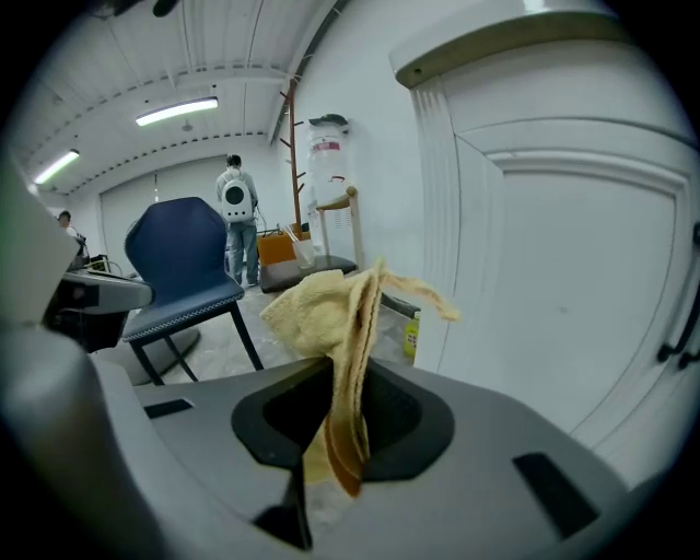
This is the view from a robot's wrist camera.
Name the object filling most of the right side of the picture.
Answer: It is a white panelled door.
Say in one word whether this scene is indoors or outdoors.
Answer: Indoors
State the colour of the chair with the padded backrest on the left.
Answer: Dark blue
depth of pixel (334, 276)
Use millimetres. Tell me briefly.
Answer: 110 mm or so.
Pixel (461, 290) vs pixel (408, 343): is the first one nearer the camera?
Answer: Yep.
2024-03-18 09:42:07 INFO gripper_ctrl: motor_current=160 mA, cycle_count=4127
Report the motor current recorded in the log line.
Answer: The motor current recorded is 160 mA.
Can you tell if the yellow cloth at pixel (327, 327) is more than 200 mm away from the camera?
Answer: Nope.
